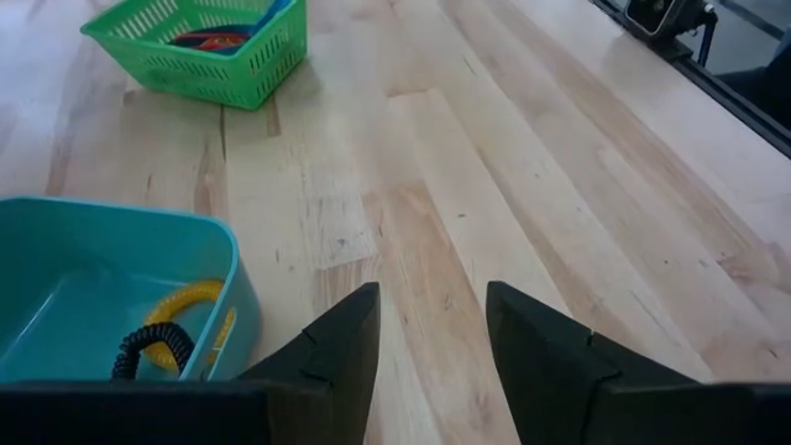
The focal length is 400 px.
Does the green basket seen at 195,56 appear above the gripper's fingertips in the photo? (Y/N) Y.
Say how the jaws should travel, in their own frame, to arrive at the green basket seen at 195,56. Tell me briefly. It needs 0.156m to the left, 0.073m up and 0.211m forward.
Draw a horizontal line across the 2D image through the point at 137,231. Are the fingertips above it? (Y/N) N.
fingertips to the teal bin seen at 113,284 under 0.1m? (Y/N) N
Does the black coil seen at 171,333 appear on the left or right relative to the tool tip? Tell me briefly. My answer: left.
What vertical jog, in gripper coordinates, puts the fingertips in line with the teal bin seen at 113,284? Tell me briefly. Move the gripper 0.056m down.
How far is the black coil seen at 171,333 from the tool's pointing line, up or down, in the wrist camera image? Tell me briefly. Shift 0.057m down to line up.
